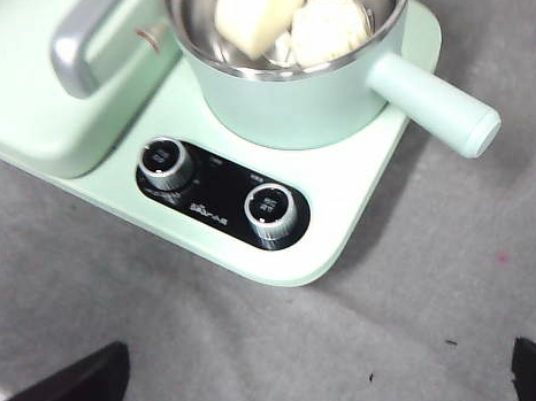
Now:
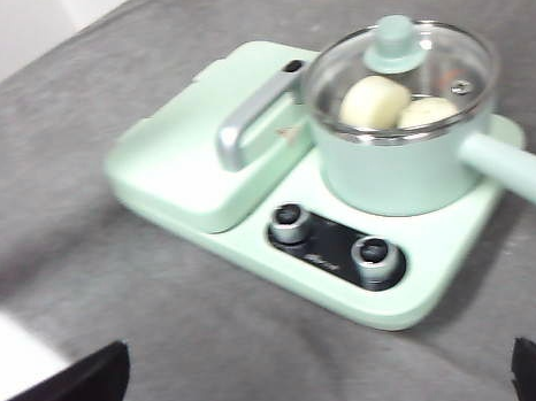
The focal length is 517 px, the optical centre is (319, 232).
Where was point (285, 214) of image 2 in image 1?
[158, 156]
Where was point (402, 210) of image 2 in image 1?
[299, 145]
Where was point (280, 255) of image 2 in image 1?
[156, 207]
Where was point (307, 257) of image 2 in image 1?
[191, 209]
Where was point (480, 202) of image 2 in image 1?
[390, 132]
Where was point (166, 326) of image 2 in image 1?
[31, 287]
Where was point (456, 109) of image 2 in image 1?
[360, 20]
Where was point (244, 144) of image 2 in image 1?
[92, 55]
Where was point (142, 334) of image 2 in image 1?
[3, 299]
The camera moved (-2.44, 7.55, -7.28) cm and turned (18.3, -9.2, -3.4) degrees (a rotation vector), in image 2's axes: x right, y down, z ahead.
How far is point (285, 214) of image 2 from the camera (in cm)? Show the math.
Same point in image 1: (158, 156)
Lens distortion: small
Corrected for the turn = (158, 156) rotated by (-18.3, 9.2, 3.4) degrees = (246, 316)
Disparity in y = 316 - 214 = 102 px
Pixels from centre = 316 - 232 = 84 px
Depth = (focal length · move down - pixels from centre · move ahead) / disparity = (517 · 7.55 - 84 · (-7.28)) / 102 = (3903.35 - (-611.52)) / 102 = 4514.87 / 102 = 44.3 cm
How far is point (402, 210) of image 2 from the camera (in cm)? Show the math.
Same point in image 1: (299, 145)
Lens distortion: small
Corrected for the turn = (299, 145) rotated by (-18.3, 9.2, 3.4) degrees = (383, 313)
Disparity in y = 313 - 210 = 103 px
Pixels from centre = 313 - 232 = 81 px
Depth = (focal length · move down - pixels from centre · move ahead) / disparity = (517 · 7.55 - 81 · (-7.28)) / 103 = (3903.35 - (-589.68)) / 103 = 4493.03 / 103 = 43.6 cm
